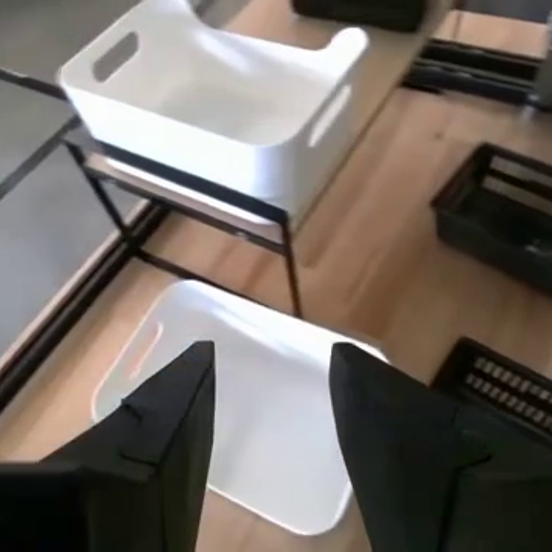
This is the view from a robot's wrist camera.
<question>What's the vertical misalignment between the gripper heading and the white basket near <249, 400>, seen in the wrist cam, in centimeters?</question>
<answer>19.6 centimetres down.</answer>
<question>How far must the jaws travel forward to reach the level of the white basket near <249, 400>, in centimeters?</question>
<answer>28.1 centimetres.</answer>
